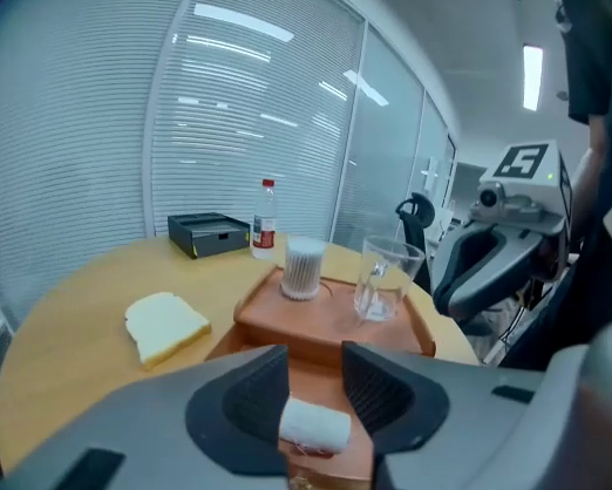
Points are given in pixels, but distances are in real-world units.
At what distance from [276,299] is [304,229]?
93.4 centimetres

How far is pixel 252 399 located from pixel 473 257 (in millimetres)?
211

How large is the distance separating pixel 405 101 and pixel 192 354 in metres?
2.16

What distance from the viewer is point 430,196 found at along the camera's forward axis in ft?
7.46

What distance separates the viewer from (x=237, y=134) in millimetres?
734

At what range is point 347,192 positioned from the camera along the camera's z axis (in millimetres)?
1252

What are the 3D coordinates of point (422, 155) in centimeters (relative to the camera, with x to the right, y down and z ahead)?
(137.9, -108.8, 175.0)

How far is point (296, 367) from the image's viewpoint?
0.20 meters

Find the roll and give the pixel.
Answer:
[314,426]

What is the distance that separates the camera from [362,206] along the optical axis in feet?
4.62

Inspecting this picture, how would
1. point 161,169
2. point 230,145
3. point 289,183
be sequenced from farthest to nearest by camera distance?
point 289,183, point 230,145, point 161,169

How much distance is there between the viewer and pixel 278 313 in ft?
0.69

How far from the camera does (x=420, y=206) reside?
0.84 m

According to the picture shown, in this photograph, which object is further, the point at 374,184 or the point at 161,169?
the point at 374,184

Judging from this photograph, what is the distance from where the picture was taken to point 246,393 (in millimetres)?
64

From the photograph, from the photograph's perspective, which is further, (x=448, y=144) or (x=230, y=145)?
(x=448, y=144)

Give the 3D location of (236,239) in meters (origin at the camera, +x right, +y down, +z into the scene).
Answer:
(-0.226, -0.018, 0.553)

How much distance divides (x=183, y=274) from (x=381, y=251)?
424 millimetres
